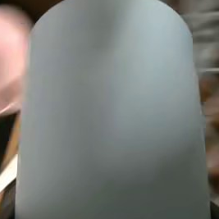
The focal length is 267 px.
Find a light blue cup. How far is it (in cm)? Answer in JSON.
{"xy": [110, 118], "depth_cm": 7.3}
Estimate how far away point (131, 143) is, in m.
0.071
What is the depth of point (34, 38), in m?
0.100
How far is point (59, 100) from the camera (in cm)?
7.9
